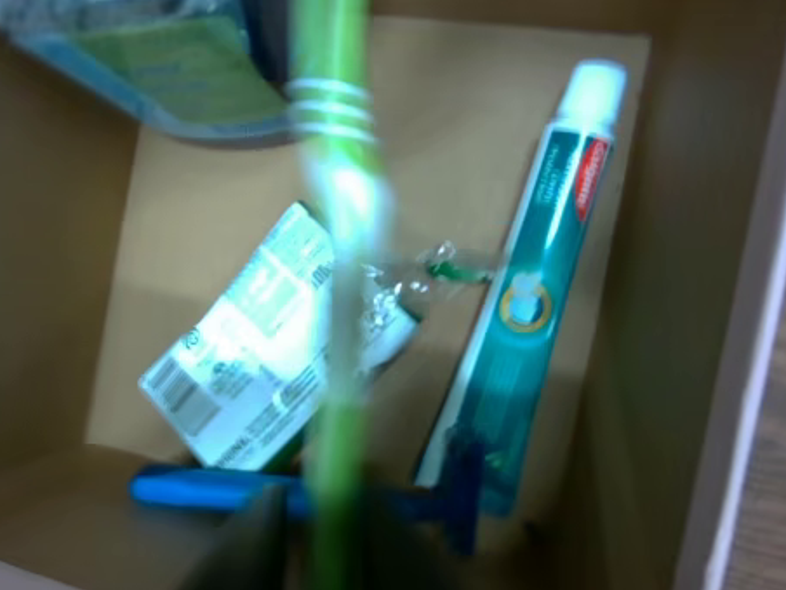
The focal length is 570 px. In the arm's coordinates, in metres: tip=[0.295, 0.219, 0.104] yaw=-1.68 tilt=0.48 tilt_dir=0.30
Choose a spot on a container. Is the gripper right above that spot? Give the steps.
Container: at (61, 230)
Going straight down, the gripper lands at: (376, 409)
Error right in the picture: about -0.105 m
Error up in the picture: about 0.063 m
Picture right, in the arm's axes = (cos(yaw), sin(yaw)) = (cos(-1.68), sin(-1.68)) = (-0.109, -0.994)
Picture up, in the arm's axes = (-sin(yaw), cos(yaw)) = (0.994, -0.109)
Move = error right * picture right + error up * picture up = -0.105 * (-0.109, -0.994) + 0.063 * (0.994, -0.109) = (0.074, 0.098) m
Goal = tip + move = (0.295, 0.219) + (0.074, 0.098) = (0.369, 0.317) m
Distance to move = sqrt(0.074^2 + 0.098^2) = 0.123 m
Lined up (within 0.02 m)? 0.123 >= 0.02, so no
